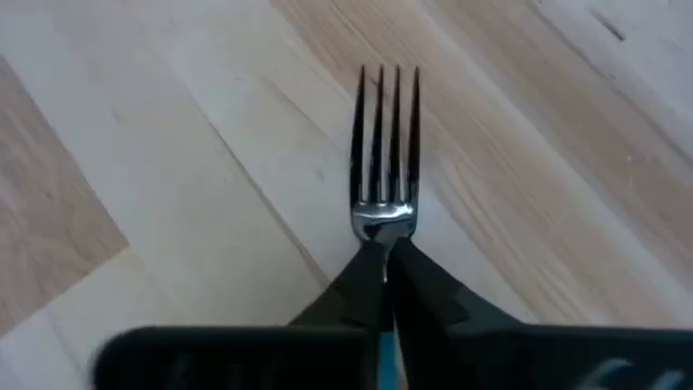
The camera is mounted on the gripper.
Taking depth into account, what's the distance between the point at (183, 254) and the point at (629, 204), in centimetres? 12.8 centimetres
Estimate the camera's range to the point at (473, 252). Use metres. 0.098 metres
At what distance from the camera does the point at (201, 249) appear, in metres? 0.096 metres
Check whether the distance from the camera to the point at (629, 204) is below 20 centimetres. yes
